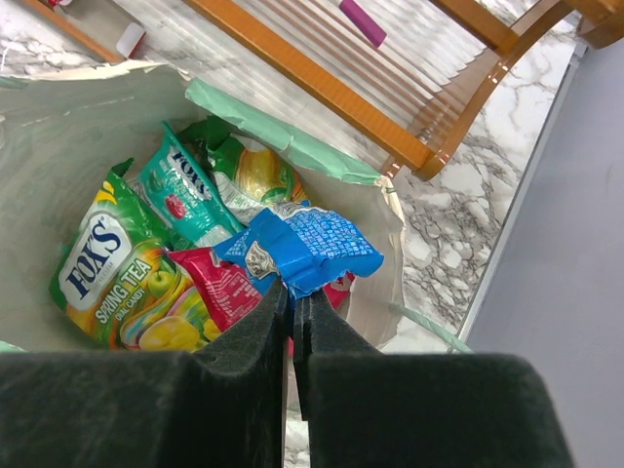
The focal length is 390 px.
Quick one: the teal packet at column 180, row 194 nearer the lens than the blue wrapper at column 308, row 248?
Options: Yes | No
No
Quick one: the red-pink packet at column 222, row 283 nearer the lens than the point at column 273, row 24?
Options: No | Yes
Yes
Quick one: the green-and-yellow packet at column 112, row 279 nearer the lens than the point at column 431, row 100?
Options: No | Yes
Yes
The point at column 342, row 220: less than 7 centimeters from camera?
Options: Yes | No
No
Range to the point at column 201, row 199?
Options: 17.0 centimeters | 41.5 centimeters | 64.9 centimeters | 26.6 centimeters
26.6 centimeters
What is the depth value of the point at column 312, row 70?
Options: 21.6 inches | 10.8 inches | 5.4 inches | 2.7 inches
10.8 inches
